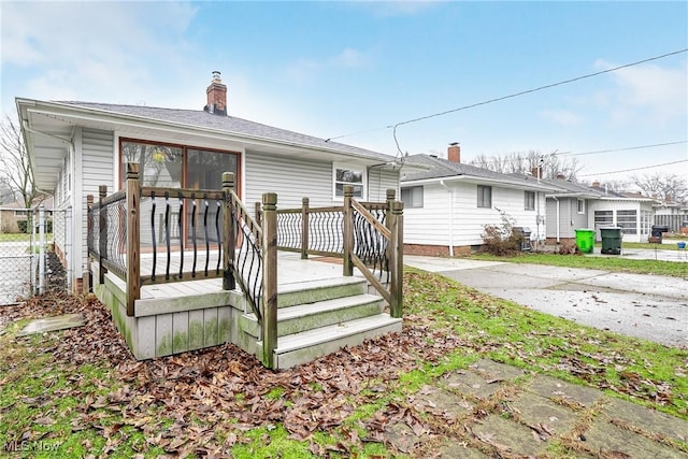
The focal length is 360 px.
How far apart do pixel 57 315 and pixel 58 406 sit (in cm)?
308

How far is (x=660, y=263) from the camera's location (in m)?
11.0

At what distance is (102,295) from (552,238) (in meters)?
20.6

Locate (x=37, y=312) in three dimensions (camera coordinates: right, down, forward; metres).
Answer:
(-4.33, 1.17, 5.13)

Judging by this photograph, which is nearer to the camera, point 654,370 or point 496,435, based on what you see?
point 496,435

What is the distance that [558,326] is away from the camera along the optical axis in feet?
15.3

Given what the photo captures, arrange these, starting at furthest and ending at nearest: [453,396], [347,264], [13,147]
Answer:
[13,147], [347,264], [453,396]

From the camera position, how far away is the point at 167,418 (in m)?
2.39

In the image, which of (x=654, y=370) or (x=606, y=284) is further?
(x=606, y=284)

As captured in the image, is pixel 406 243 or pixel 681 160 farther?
pixel 681 160

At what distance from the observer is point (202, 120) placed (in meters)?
7.65

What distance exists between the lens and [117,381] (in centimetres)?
295

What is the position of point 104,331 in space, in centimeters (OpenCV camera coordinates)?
(-279, 119, 424)

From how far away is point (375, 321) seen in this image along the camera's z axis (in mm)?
4086

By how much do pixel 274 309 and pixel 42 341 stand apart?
2.80 meters

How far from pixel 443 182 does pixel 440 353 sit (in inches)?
396

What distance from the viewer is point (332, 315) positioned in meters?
3.88

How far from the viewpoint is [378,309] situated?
438 centimetres

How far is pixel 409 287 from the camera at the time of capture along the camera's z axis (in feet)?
22.2

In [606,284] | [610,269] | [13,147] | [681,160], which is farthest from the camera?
[681,160]

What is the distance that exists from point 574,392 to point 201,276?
333 cm

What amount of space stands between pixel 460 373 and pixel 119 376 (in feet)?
9.46

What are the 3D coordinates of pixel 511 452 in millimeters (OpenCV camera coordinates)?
(949, 1263, 2062)
